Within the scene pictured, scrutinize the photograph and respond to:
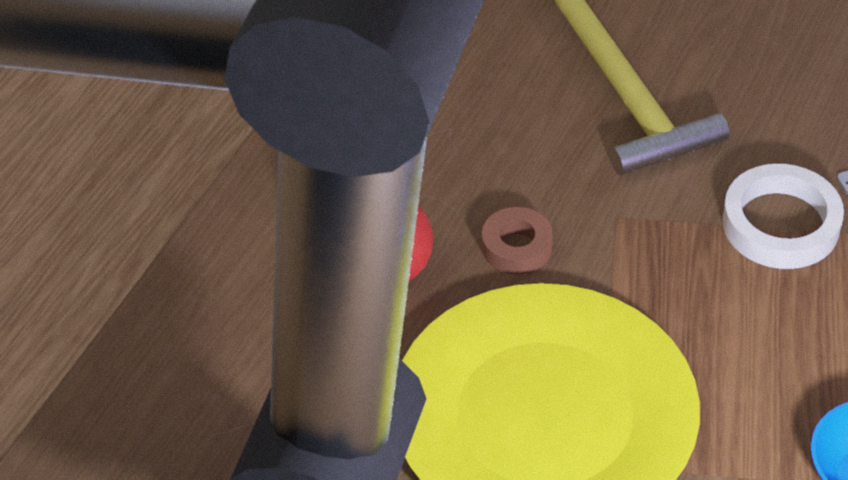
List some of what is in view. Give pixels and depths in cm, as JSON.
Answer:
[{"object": "hammer", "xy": [639, 101], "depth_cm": 167.0}, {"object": "plate", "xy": [550, 390], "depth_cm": 147.8}]

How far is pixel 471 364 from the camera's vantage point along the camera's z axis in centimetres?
149.6

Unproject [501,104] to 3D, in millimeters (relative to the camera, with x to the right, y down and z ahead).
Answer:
(74, -130, 1705)

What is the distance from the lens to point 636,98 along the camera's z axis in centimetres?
167.3

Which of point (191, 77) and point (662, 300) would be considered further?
point (662, 300)

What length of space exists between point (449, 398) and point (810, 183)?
0.39m

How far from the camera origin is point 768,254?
1.55 m

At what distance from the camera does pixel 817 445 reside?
1.41 m

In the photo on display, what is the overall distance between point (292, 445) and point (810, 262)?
0.58 metres

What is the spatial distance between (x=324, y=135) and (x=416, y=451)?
565mm

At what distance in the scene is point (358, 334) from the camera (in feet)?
3.52

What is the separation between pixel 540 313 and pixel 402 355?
124 mm

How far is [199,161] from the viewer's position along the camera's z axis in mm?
2766

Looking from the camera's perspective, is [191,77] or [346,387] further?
[346,387]

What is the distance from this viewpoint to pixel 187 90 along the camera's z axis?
9.414 ft

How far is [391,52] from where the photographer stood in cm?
85.3

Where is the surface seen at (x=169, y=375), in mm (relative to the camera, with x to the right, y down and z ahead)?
(-216, 115, 1504)
